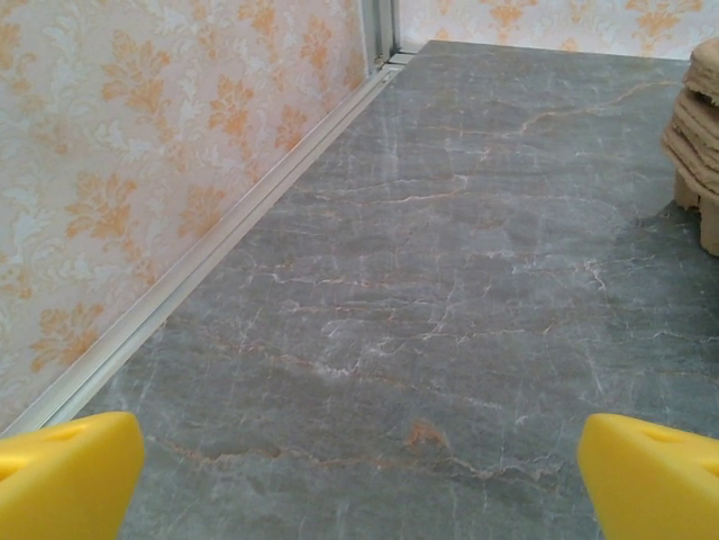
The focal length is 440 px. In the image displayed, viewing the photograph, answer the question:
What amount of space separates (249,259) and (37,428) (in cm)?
15.6

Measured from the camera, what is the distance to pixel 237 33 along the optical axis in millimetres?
365

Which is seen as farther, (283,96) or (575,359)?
(283,96)

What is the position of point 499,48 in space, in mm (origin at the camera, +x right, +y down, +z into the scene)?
(157, -239, 473)

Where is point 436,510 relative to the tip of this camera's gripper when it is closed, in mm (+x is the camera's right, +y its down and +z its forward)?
(33, 66, 91)

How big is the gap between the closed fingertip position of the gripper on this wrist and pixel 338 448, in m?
0.123

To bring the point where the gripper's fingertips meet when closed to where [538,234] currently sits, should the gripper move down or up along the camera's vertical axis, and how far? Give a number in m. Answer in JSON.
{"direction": "up", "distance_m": 0.058}

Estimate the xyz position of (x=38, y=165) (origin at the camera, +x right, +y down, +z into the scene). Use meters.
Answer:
(-0.188, -0.063, 0.261)

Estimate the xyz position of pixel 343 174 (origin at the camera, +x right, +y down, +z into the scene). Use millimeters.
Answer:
(-9, -76, 351)

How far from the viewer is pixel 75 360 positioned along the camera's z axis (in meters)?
0.313

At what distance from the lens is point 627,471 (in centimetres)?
7.9

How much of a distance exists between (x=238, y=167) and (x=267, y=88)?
0.080 metres

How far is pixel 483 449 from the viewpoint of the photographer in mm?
198

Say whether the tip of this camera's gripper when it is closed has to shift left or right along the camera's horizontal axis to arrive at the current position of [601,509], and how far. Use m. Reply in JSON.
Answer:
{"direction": "right", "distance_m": 0.048}

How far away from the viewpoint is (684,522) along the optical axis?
6.6 cm

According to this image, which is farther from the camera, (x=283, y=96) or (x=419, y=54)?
(x=419, y=54)

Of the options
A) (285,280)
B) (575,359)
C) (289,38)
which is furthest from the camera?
(289,38)

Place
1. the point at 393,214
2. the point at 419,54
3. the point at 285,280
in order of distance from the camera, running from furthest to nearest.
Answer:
the point at 419,54 > the point at 393,214 > the point at 285,280

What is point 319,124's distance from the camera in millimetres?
455

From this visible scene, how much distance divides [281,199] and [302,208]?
2.2 centimetres

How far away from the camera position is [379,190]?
1.088 ft

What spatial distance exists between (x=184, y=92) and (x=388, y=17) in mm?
301

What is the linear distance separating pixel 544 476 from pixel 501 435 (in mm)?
23

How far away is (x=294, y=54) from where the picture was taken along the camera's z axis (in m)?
0.435

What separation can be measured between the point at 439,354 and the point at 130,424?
17.0cm

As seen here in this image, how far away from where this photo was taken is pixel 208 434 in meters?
0.219

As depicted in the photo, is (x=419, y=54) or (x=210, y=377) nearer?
(x=210, y=377)
